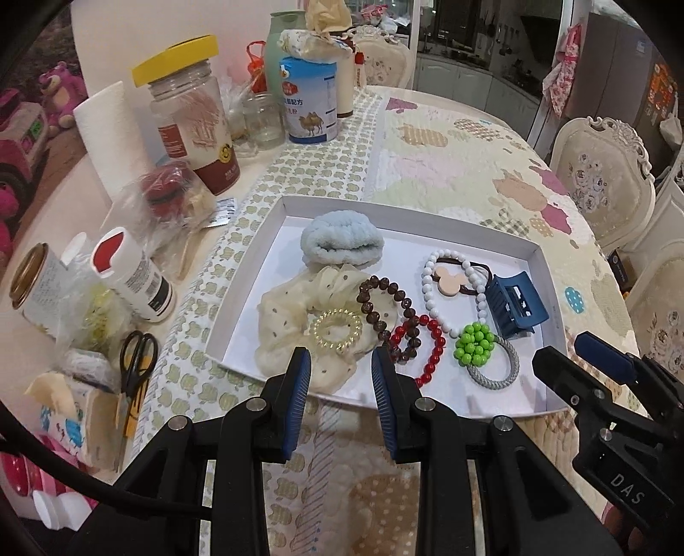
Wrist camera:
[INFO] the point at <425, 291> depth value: 10 inches
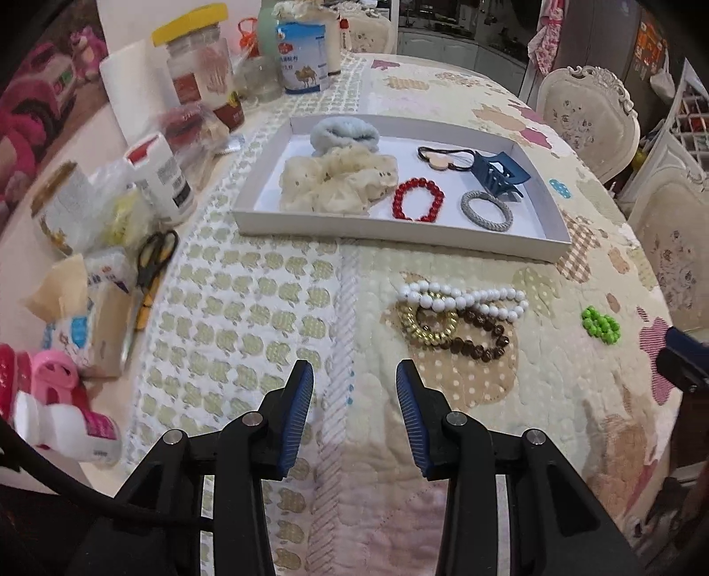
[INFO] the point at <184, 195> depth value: 10 inches
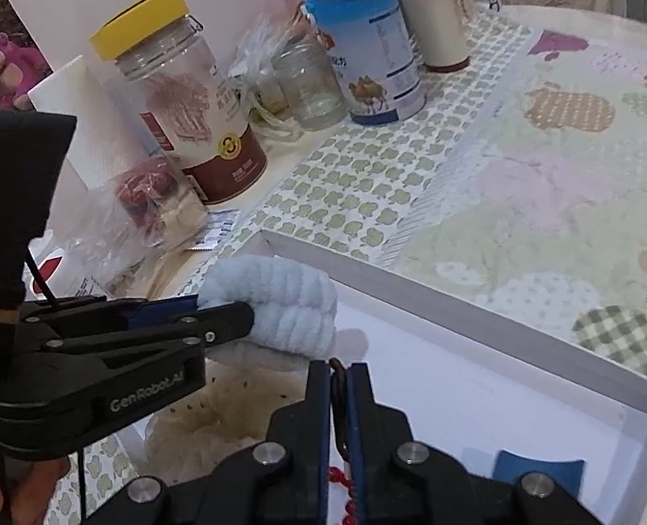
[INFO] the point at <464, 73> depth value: 19 inches
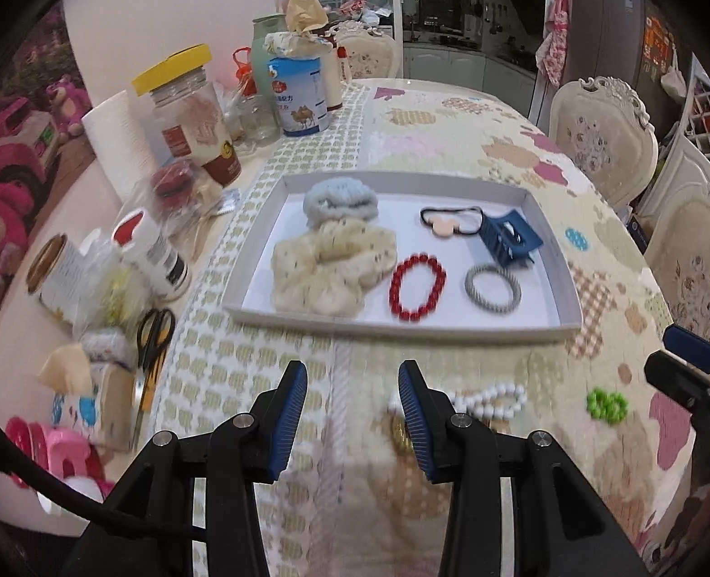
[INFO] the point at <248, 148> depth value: 19 inches
